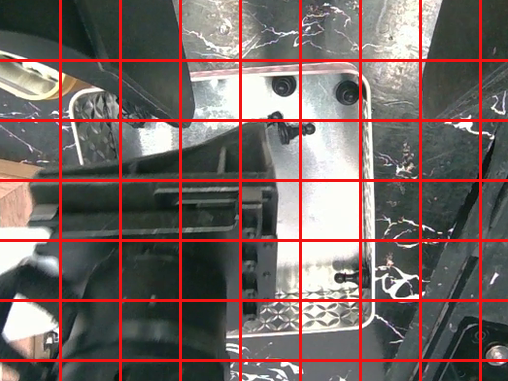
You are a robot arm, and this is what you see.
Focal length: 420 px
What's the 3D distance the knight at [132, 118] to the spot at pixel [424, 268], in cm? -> 23.7 cm
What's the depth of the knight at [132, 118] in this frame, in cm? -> 28.0 cm
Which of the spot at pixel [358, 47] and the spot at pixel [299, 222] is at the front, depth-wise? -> The spot at pixel [358, 47]
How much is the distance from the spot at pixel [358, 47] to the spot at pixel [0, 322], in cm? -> 23.2 cm
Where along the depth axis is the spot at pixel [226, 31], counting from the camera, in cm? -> 26.9 cm
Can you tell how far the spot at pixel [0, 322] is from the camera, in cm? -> 16.0 cm
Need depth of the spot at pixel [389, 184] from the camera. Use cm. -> 29.3 cm
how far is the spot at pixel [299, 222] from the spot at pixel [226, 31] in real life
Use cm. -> 14.0 cm
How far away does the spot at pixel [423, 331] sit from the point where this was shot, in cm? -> 33.6 cm
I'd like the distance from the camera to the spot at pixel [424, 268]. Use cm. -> 31.4 cm
